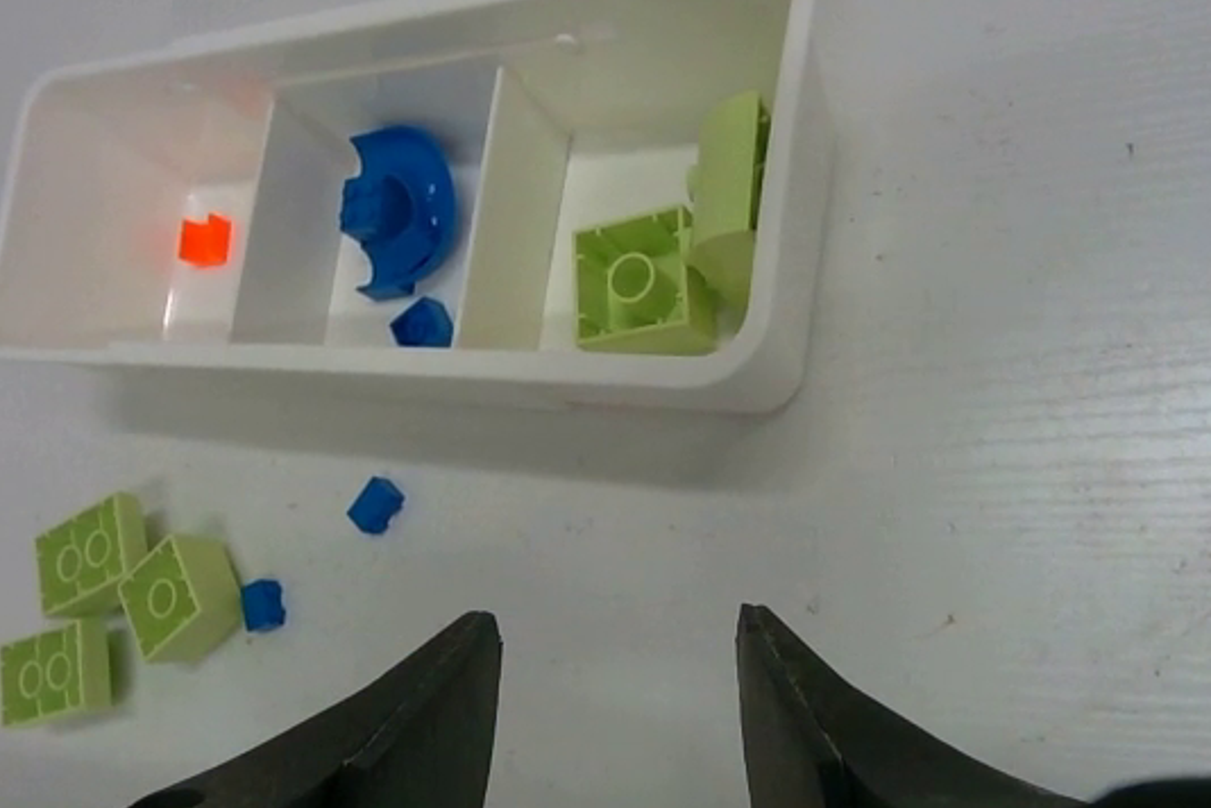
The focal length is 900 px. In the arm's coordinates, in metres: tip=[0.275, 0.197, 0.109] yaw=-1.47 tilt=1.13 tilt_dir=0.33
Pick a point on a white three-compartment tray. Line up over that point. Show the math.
White three-compartment tray: pixel (565, 85)
Going straight down, the gripper lands at: (781, 650)
Gap right in the image ≈ -0.040 m
Gap up in the image ≈ 0.150 m
Image right, in the arm's axes = (cos(yaw), sin(yaw)) = (cos(-1.47), sin(-1.47)) = (0.101, -0.995)
Image up, in the arm's axes = (-sin(yaw), cos(yaw)) = (0.995, 0.101)
Move = gap right × image right + gap up × image up = -0.040 × (0.101, -0.995) + 0.150 × (0.995, 0.101) = (0.145, 0.055) m
Goal = tip + move = (0.275, 0.197) + (0.145, 0.055) = (0.420, 0.252) m
Length of the move = √(0.145² + 0.055²) = 0.155 m
Lined up before moving (within 0.02 m)? 0.155 ≥ 0.02, so no
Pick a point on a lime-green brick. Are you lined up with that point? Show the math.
Lime-green brick: pixel (182, 595)
Going straight down, the gripper lands at: (781, 650)
Gap right in the image ≈ -0.196 m
Gap up in the image ≈ 0.024 m
Image right, in the arm's axes = (cos(yaw), sin(yaw)) = (cos(-1.47), sin(-1.47)) = (0.101, -0.995)
Image up, in the arm's axes = (-sin(yaw), cos(yaw)) = (0.995, 0.101)
Move = gap right × image right + gap up × image up = -0.196 × (0.101, -0.995) + 0.024 × (0.995, 0.101) = (0.004, 0.197) m
Goal = tip + move = (0.275, 0.197) + (0.004, 0.197) = (0.279, 0.394) m
Length of the move = √(0.004² + 0.197²) = 0.197 m
Lined up (within 0.02 m)? 0.197 ≥ 0.02, so no
